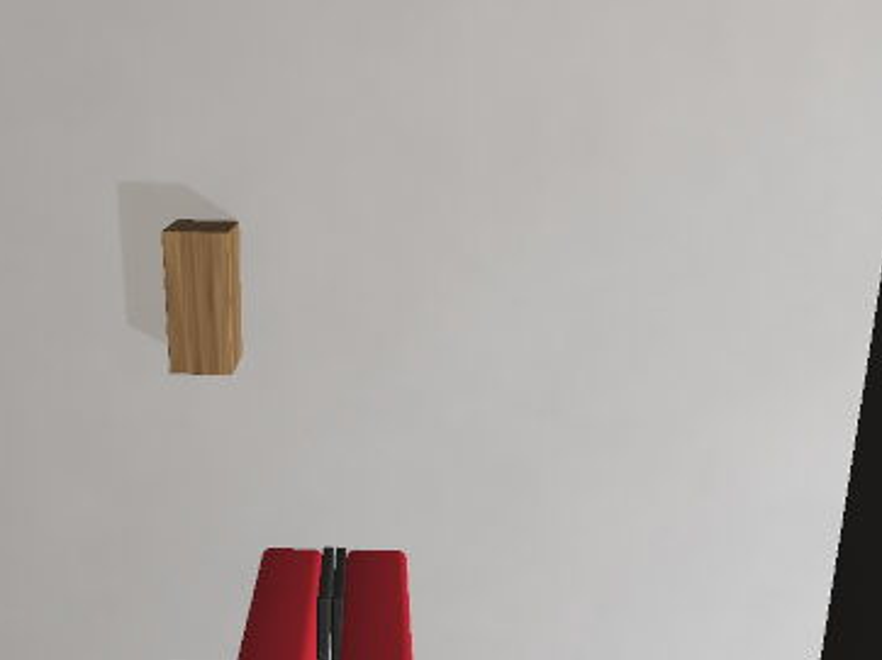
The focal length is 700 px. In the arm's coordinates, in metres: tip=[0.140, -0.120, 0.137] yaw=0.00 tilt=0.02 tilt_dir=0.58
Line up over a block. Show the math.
Block: pixel (203, 295)
Spot straight below the gripper: (347, 351)
Error right in the image ~ -0.054 m
Error up in the image ~ 0.030 m
Image right, in the arm's axes = (cos(yaw), sin(yaw)) = (cos(0.00), sin(0.00)) = (1.000, 0.000)
Image up, in the arm's axes = (-sin(yaw), cos(yaw)) = (0.000, 1.000)
Move = error right * image right + error up * image up = -0.054 * (1.000, 0.000) + 0.030 * (0.000, 1.000) = (-0.054, 0.030) m
New position = tip + move = (0.140, -0.120) + (-0.054, 0.030) = (0.086, -0.090) m
Length of the move = sqrt((-0.054)**2 + 0.030**2) = 0.062 m
Lined up to begin with (within 0.02 m)? 0.062 >= 0.02, so no
